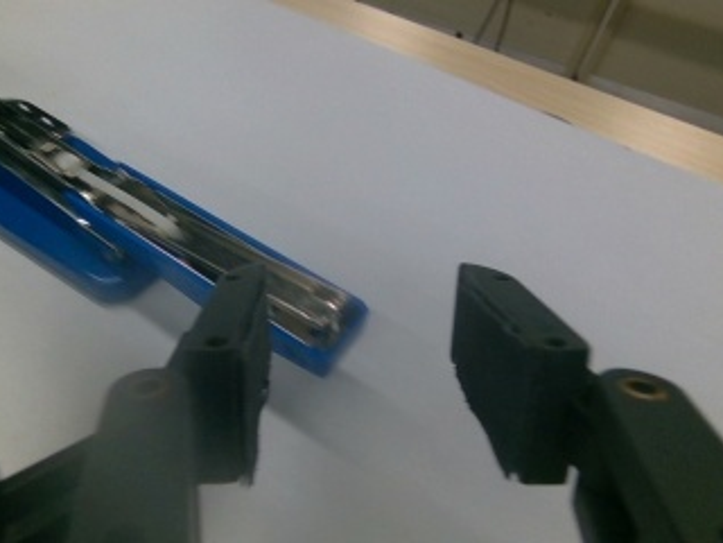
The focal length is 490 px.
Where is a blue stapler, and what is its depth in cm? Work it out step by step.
Pixel: (98, 220)
Edge pixels: (86, 291), (152, 180)
Size in the image = √((152 − 86)² + (291 − 180)²) = 129 px
True size ≈ 4.7 cm
Distance = focal length × true size ÷ size in the image = 490 × 4.7 ÷ 129 = 17.9 cm
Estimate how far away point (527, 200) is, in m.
0.24
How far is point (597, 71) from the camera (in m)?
1.23
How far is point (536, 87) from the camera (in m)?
0.36
